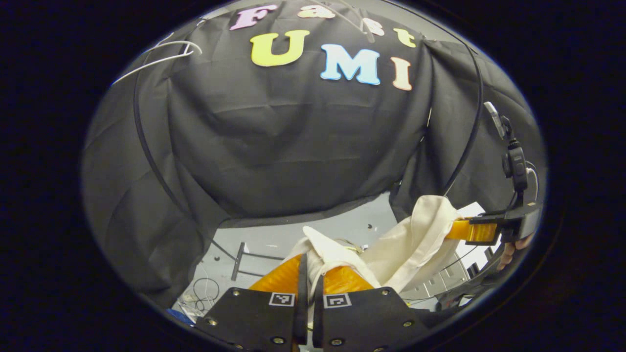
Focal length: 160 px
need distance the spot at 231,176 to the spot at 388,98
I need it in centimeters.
109 cm
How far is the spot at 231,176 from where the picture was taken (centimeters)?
82 cm
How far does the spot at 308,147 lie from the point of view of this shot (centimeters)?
85 cm
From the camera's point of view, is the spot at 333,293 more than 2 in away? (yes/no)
yes
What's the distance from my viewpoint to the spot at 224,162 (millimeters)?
760 mm
